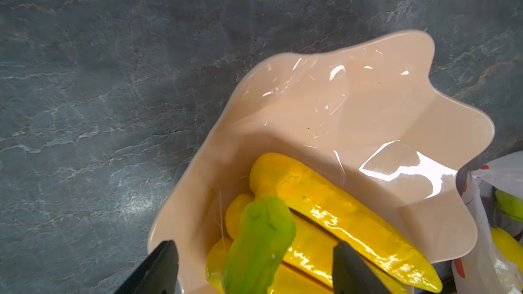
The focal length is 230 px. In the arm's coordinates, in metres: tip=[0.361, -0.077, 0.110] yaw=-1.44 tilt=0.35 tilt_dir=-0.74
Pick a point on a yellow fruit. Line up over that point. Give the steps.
Yellow fruit: at (281, 177)
Where the gripper would land: (217, 162)
Offset right in the image ≈ 0.040 m
Offset up in the image ≈ 0.002 m
Image right, in the arm's axes = (cos(yaw), sin(yaw)) = (cos(-1.44), sin(-1.44)) = (0.130, -0.991)
Image up, in the arm's axes = (-sin(yaw), cos(yaw)) = (0.991, 0.130)
Move = offset right × image right + offset up × image up = 0.040 × (0.130, -0.991) + 0.002 × (0.991, 0.130) = (0.007, -0.039) m
New position = tip + move = (0.361, -0.077) + (0.007, -0.039) = (0.368, -0.116) m
Length of the move = √(0.007² + (-0.039)²) = 0.040 m
Lined up to begin with (within 0.02 m)? 0.040 ≥ 0.02, so no
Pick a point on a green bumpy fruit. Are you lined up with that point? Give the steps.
Green bumpy fruit: at (520, 209)
Where the gripper would land: (217, 162)
Offset right in the image ≈ 0.347 m
Offset up in the image ≈ -0.084 m
Image right, in the arm's axes = (cos(yaw), sin(yaw)) = (cos(-1.44), sin(-1.44)) = (0.130, -0.991)
Image up, in the arm's axes = (-sin(yaw), cos(yaw)) = (0.991, 0.130)
Move = offset right × image right + offset up × image up = 0.347 × (0.130, -0.991) + (-0.084) × (0.991, 0.130) = (-0.038, -0.355) m
New position = tip + move = (0.361, -0.077) + (-0.038, -0.355) = (0.323, -0.432) m
Length of the move = √((-0.038)² + (-0.355)²) = 0.357 m
Lined up (within 0.02 m)? 0.357 ≥ 0.02, so no
